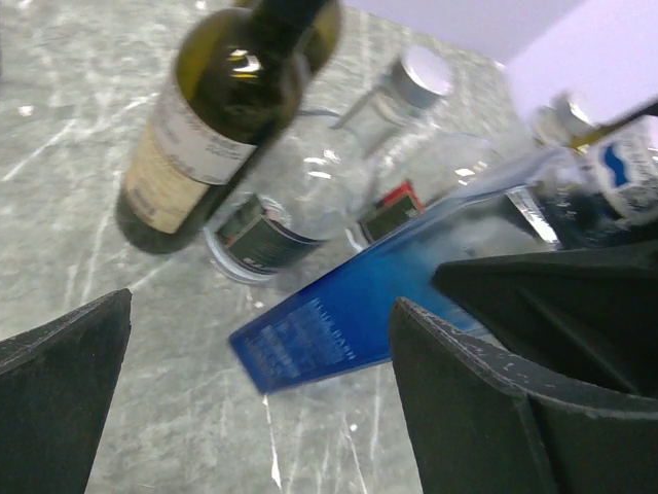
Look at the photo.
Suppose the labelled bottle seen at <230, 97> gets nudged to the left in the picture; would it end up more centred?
No.
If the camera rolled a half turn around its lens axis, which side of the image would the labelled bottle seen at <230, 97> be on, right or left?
Right.
